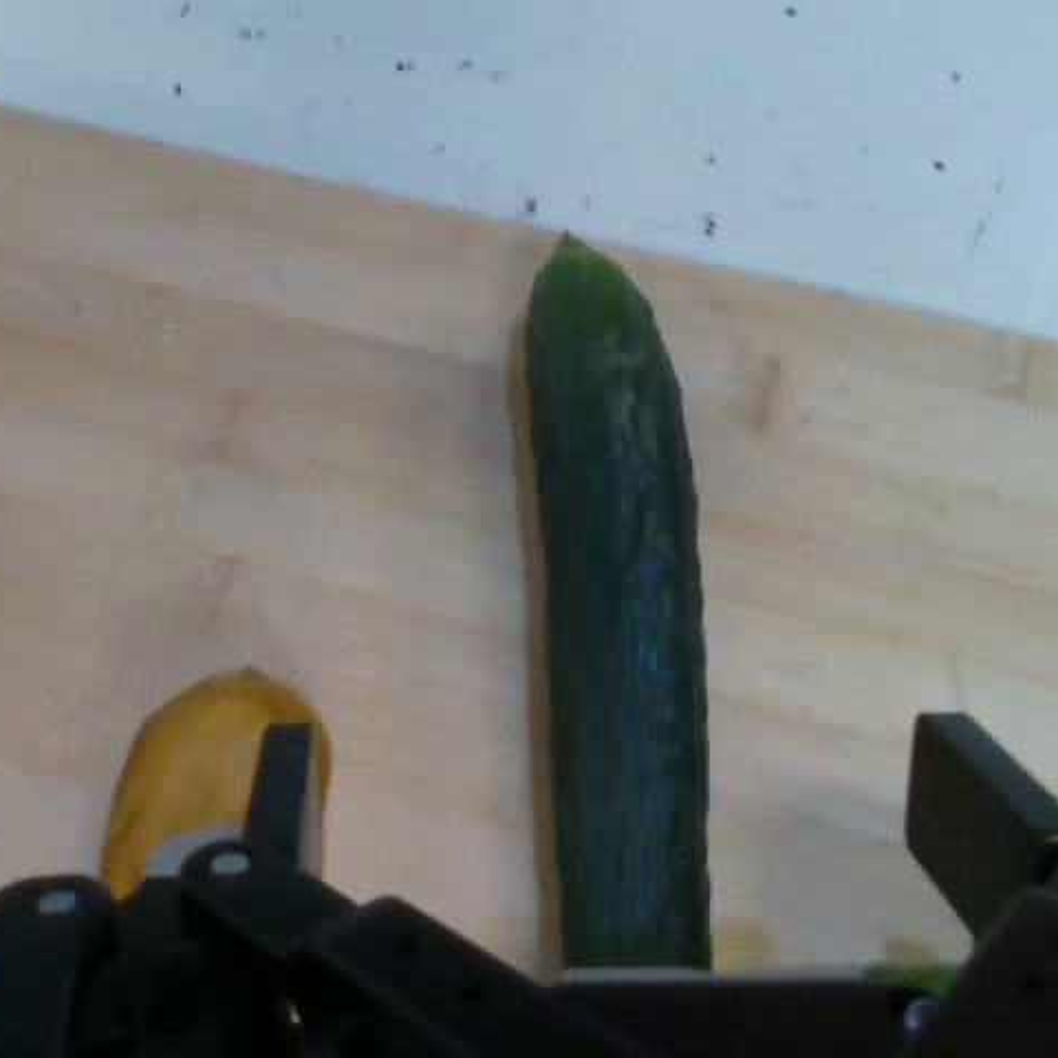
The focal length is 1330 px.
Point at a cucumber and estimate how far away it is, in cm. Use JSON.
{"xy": [624, 607], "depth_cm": 31.8}
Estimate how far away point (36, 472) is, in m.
0.394
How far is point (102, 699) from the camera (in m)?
0.369
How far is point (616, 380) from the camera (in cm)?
33.6
